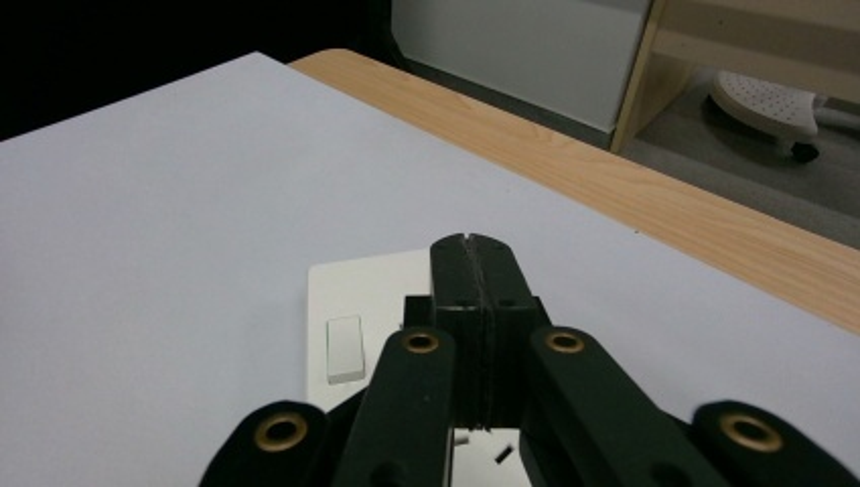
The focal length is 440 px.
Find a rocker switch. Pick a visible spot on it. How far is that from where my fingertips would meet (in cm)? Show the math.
Where the fingertips would meet: at (463, 277), depth ≈ 11.2 cm
Rocker switch: at (343, 348), depth ≈ 17.4 cm
Forward = object depth − fingertip depth = 17.4 − 11.2 = 6.2 cm
Right of the fingertips ≈ -4.2 cm
Down from the fingertips ≈ 3.3 cm
Straight-line distance = √(forward² + right² + down²) = √(6.2² + (-4.2)² + 3.3²) = 8.2 cm
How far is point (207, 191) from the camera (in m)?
0.292
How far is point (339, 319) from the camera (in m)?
0.185
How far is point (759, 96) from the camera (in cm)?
141.8
